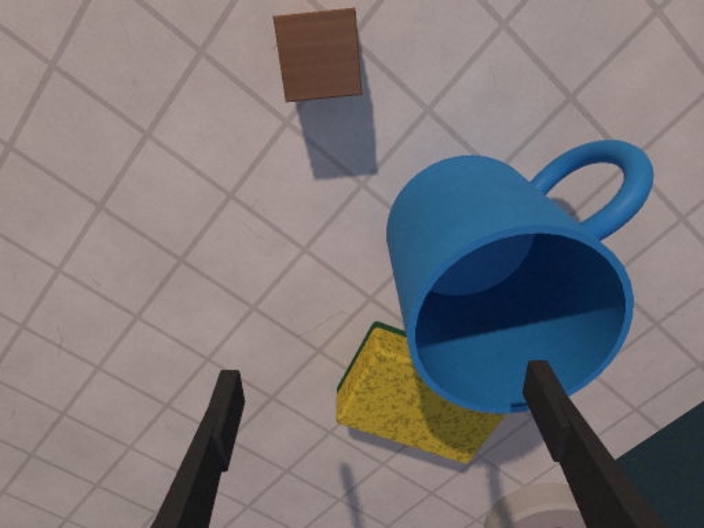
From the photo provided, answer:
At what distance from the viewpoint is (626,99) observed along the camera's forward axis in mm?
240

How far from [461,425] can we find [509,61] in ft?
0.678

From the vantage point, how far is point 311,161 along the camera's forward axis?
25.1 centimetres

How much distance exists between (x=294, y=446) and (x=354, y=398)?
0.089m

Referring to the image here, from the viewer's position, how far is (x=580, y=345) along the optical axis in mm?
206

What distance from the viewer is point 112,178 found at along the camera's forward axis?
0.252 meters

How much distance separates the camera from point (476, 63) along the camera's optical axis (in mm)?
231

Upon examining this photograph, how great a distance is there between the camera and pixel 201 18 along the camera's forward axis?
22.0 cm

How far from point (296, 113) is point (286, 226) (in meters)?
0.061

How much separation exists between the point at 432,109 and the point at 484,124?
2.8cm

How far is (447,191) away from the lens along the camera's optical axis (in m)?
0.213

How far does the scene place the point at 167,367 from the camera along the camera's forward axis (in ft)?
1.014

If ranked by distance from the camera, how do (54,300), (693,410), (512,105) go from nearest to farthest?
1. (512,105)
2. (54,300)
3. (693,410)

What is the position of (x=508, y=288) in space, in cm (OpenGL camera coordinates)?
(8.8, -1.4, -27.2)

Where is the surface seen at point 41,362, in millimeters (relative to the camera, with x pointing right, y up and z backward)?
(-197, -62, -305)

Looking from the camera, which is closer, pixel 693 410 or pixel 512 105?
pixel 512 105

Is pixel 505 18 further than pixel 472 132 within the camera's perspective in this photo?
No

